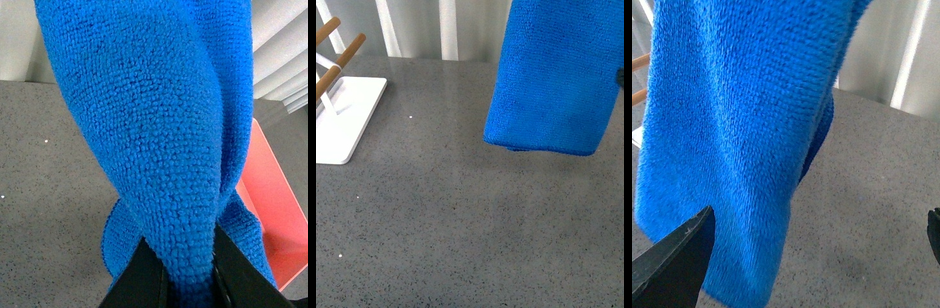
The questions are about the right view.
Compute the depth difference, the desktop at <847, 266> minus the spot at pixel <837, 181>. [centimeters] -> -9.4
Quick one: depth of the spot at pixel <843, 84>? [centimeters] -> 57.5
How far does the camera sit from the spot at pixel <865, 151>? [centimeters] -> 43.9
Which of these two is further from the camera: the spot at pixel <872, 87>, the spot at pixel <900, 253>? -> spot at pixel <872, 87>
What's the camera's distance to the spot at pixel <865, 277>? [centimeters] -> 29.1
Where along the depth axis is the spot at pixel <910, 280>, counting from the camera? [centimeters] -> 28.3
